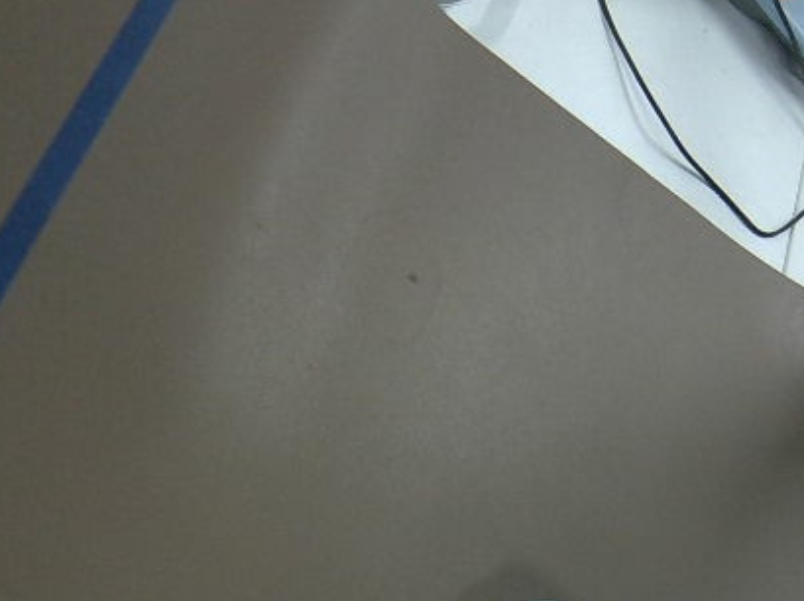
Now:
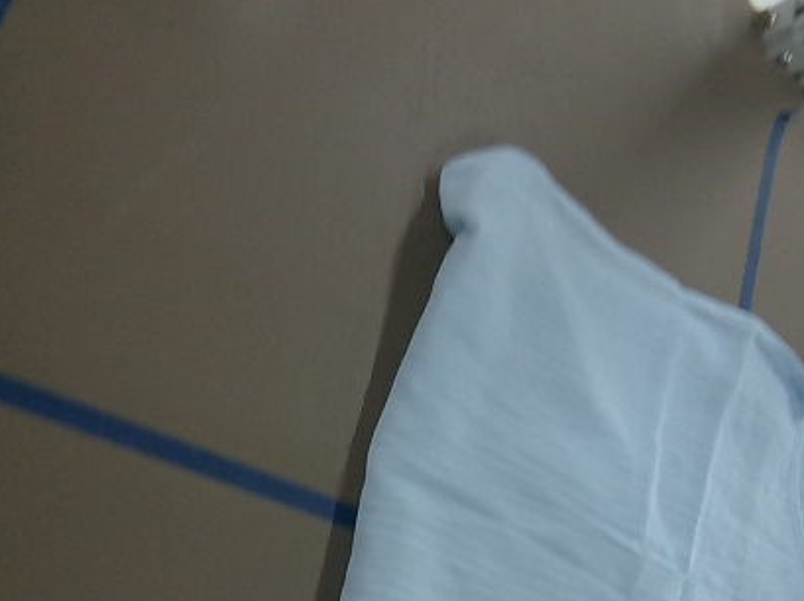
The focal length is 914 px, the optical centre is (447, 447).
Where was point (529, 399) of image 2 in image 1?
out of view
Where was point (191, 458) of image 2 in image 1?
out of view
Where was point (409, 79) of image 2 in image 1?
[425, 523]
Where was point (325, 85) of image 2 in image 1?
[312, 555]
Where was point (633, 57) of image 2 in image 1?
[710, 437]
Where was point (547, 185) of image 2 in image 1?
out of view
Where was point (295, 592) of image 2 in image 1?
out of view
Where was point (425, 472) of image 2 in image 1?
out of view
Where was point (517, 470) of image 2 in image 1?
out of view
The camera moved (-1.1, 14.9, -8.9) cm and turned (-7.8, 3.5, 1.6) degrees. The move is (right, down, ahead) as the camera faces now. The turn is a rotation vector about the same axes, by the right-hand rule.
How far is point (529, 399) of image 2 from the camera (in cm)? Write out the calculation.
Same point in image 1: out of view, so can't triangulate
Depth: about 43.0 cm
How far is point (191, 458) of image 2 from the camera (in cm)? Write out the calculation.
Same point in image 1: out of view, so can't triangulate
Depth: about 33.6 cm
